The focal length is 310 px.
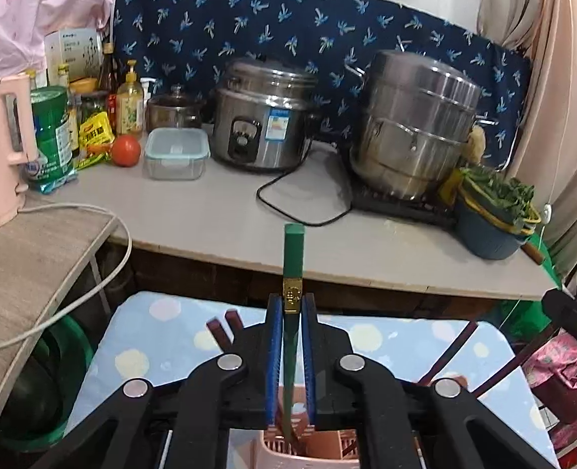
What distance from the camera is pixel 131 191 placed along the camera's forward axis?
577 millimetres

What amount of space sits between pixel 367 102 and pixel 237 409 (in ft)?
2.252

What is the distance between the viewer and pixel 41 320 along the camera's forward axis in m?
0.270

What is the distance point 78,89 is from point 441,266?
102.0cm

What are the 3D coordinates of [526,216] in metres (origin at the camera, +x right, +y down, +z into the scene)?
(0.542, -0.034, 0.549)

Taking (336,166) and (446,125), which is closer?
(446,125)

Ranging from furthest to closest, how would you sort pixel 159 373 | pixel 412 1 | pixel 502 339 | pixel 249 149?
pixel 412 1, pixel 249 149, pixel 502 339, pixel 159 373

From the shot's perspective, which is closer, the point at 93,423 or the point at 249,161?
the point at 93,423

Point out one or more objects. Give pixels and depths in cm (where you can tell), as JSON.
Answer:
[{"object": "pink utensil basket", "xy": [306, 468], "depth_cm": 19.0}, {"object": "counter", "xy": [216, 217], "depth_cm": 56.1}, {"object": "rice cooker", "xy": [263, 125], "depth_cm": 65.2}, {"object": "green basin", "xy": [50, 378], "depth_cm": 42.0}, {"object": "steel steamer pot", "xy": [416, 127], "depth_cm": 56.9}, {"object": "green chopstick", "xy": [292, 258]}]

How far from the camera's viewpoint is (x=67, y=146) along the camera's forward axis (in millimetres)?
514

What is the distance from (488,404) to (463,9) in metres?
1.191

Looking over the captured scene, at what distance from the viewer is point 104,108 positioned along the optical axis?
2.179 ft

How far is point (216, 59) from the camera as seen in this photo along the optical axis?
0.834m

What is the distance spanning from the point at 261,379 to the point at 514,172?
1.122 m

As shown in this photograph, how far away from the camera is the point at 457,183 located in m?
0.719

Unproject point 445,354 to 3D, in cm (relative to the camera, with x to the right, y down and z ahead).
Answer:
(12.7, 9.9, 21.4)

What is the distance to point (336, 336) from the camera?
0.311 feet

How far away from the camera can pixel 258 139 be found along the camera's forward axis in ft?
2.187
